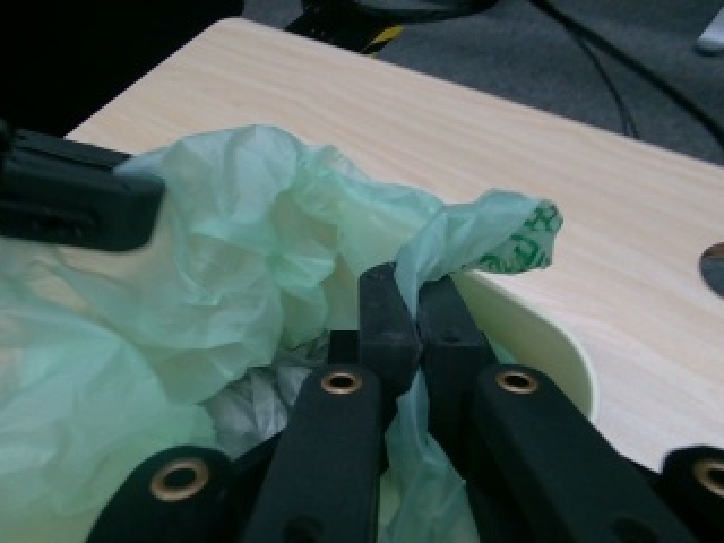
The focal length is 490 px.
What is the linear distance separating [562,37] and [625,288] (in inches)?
55.71

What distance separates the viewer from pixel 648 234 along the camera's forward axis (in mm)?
327

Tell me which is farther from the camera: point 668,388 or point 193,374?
point 668,388

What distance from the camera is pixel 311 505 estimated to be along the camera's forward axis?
0.168ft

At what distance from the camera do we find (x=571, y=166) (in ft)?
1.20

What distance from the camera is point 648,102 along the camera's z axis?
1.27 meters

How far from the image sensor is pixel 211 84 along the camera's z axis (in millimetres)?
485

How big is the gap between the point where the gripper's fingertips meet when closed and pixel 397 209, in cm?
5.7

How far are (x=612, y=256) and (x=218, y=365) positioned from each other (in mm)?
264

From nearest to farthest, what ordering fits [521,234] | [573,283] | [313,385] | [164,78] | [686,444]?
[313,385]
[521,234]
[686,444]
[573,283]
[164,78]

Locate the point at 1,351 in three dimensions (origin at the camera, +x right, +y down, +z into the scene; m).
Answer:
(-0.099, 0.022, 0.133)

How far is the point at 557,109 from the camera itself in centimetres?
129.4

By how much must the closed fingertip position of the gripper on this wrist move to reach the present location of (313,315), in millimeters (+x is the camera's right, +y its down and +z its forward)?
(-27, 9, 77)

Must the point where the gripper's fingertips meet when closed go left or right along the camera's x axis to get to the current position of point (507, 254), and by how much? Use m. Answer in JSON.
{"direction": "right", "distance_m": 0.033}

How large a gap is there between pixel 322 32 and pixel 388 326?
167.5 cm

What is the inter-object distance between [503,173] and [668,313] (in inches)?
5.82

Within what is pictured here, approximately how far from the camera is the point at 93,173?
0.12m

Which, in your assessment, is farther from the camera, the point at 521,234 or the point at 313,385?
the point at 521,234

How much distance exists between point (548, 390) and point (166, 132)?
459mm

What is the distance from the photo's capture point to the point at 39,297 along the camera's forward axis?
0.474 ft

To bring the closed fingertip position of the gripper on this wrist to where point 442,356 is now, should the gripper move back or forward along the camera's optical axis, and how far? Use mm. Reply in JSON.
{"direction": "back", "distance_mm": 32}

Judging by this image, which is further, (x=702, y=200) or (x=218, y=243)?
(x=702, y=200)

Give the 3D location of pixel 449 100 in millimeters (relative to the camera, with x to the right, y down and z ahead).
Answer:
(75, -148, 425)

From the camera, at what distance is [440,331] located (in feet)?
0.28

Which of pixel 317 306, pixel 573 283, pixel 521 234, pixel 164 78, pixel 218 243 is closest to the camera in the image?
pixel 521 234

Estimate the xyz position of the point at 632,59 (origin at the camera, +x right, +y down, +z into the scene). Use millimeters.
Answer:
(749, -586, 1358)

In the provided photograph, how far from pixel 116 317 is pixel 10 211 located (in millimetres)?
62
